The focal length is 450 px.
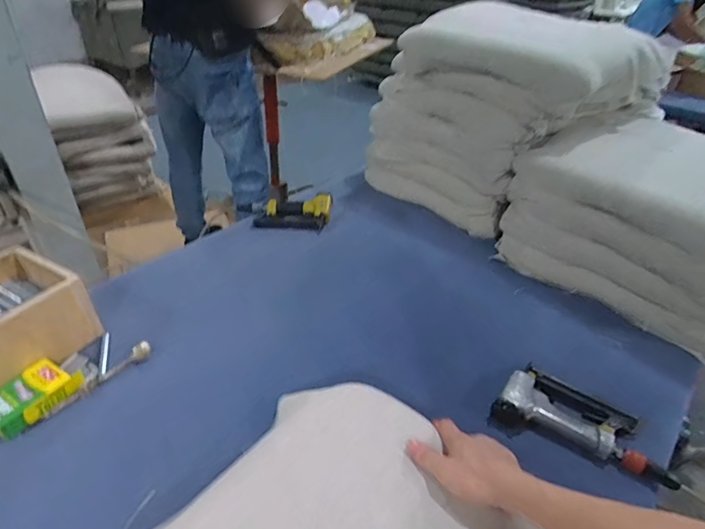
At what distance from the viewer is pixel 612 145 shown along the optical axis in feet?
3.615

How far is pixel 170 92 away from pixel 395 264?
3.109 ft

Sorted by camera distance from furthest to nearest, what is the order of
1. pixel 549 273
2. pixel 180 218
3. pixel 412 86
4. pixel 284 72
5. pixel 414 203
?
pixel 180 218, pixel 284 72, pixel 414 203, pixel 412 86, pixel 549 273

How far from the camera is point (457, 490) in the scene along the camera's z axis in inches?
20.64

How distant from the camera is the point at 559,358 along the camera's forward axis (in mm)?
860

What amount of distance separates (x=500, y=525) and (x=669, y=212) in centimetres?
59.0

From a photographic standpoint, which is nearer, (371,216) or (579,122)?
(579,122)

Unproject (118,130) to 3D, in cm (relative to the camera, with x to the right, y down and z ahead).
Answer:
(-118.7, -68.0, 227.1)

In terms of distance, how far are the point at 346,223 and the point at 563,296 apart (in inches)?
21.70

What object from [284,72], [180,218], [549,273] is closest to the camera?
[549,273]

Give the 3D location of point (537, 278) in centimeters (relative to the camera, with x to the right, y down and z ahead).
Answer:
(41.2, 3.2, 100.8)

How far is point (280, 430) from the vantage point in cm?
62.5

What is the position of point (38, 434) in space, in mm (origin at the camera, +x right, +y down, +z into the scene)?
(-472, 255, 671)

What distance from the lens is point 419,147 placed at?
121.2 centimetres

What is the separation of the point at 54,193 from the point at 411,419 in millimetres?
1157

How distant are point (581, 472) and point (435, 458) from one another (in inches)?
10.35

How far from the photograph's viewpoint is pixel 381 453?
583 mm

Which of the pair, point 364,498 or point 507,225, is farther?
point 507,225

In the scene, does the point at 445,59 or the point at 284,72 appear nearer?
the point at 445,59

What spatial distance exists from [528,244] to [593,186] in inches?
7.86

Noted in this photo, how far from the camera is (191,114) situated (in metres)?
1.501

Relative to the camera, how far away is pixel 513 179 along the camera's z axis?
1.017m

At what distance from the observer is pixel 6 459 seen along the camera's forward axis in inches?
24.81
